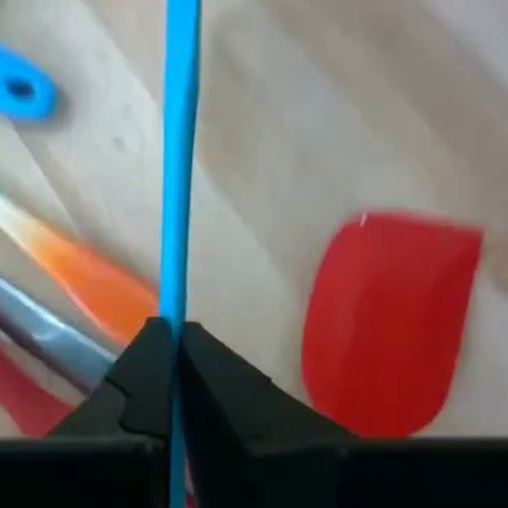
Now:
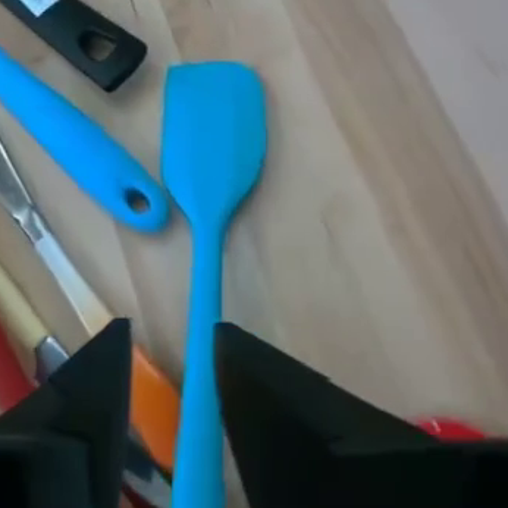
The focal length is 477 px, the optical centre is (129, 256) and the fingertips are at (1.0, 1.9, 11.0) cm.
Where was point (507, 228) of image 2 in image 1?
out of view
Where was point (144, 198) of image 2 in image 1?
[29, 85]
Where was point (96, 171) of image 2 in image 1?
out of view
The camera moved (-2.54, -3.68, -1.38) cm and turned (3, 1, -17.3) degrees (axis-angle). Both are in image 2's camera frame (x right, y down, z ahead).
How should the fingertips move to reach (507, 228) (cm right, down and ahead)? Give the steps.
In image 1: out of view, so can't triangulate
Estimated depth ≈ 15.4 cm
Right of the camera ≈ 12.4 cm
Down from the camera ≈ -0.9 cm
Offset = (right, down, depth) − fingertips = (12.4, -0.9, 15.4) − (1.0, 1.9, 11.0) = (11.4, -2.8, 4.4) cm
Between the fingers? no
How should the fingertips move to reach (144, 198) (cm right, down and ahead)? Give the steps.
In image 1: (29, 85)
Lens distortion: small
With the camera's turn undone = (29, 85) rotated by (-3, -1, 17.3) degrees = (73, 89)
Parallax in y = 89 − 198 = -109 px
Pixels from centre = 89 − 256 = -167 px
Depth = (focal length × move down − pixels from centre × move ahead) / parallax = (477 × (-3.68) − (-167) × (-1.38)) / (-109) = (-1755.36 − 230.46) / (-109) = -1985.82 / (-109) = 18.2 cm
Right of the camera = (x − centre x) × depth / focal length = (144 − 129) × 18.2 / 477 = 0.6 cm
Down from the camera = (y − centre y) × depth / focal length = (198 − 256) × 18.2 / 477 = -2.2 cm
Offset = (right, down, depth) − fingertips = (0.6, -2.2, 18.2) − (1.0, 1.9, 11.0) = (-0.4, -4.1, 7.2) cm
Between the fingers? no
